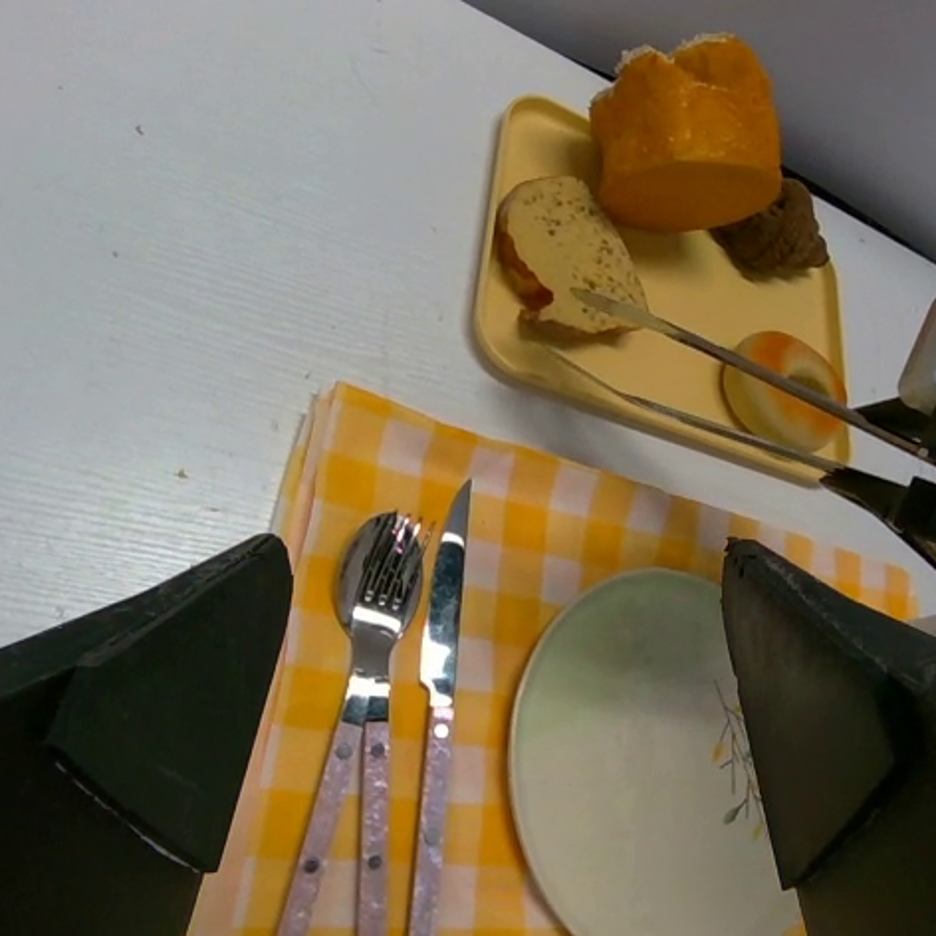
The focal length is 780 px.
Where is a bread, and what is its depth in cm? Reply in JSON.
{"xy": [570, 248], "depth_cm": 48.3}
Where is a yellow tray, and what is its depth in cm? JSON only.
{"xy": [506, 342], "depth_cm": 46.7}
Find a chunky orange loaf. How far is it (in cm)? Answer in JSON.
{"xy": [689, 127], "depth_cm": 45.0}
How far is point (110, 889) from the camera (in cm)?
8.8
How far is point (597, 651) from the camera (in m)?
0.423
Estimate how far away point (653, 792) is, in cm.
41.2
